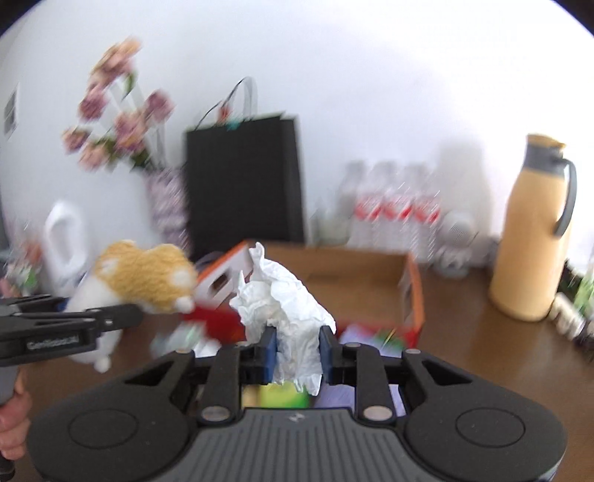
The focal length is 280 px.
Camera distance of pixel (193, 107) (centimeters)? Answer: 59.5 cm
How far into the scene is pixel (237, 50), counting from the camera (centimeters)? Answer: 50.5 cm
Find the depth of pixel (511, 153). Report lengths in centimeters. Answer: 44.8 cm
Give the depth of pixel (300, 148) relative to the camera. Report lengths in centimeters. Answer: 58.3 cm
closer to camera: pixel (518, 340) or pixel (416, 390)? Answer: Pixel (416, 390)
